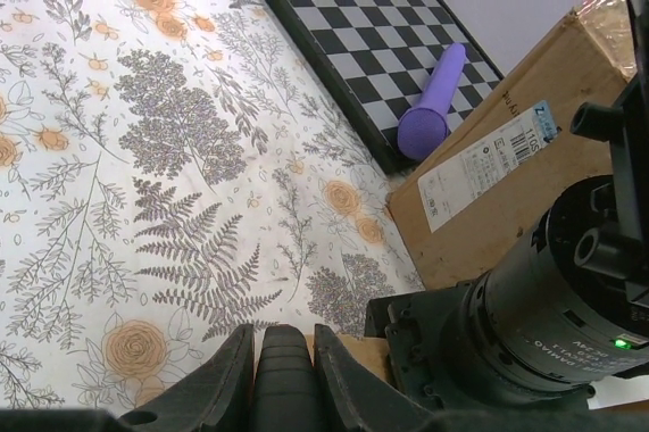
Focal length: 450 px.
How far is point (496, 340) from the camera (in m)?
0.172
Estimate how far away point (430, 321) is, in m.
0.231
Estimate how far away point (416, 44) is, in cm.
57.2
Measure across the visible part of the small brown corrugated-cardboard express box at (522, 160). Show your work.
True size ≈ 21.3 cm
Endpoints: (418, 269), (619, 60)
Apparent size = sqrt((619 - 418)^2 + (269 - 60)^2) = 290 px
